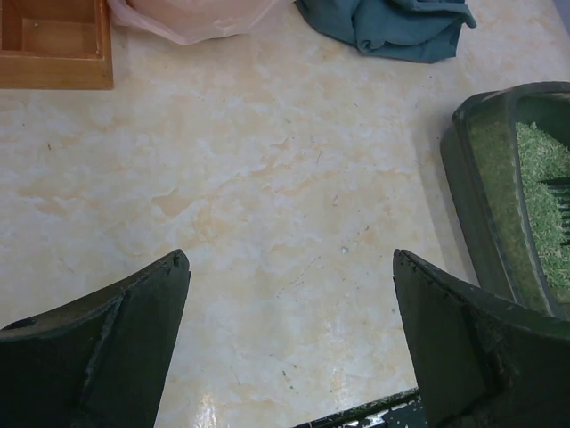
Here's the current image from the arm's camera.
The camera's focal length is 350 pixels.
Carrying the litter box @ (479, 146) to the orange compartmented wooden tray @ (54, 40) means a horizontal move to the left in the frame.
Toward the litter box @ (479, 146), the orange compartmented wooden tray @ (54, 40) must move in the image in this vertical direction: down.
